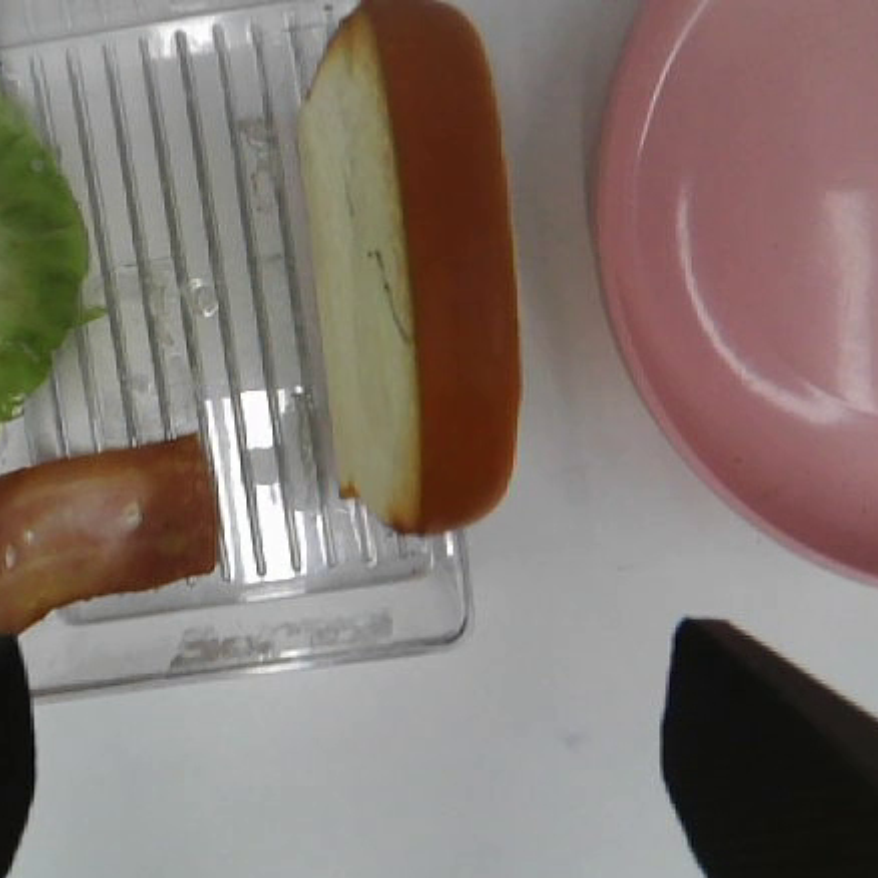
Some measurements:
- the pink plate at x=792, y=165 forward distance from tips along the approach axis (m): 0.188
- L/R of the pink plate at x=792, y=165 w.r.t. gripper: right
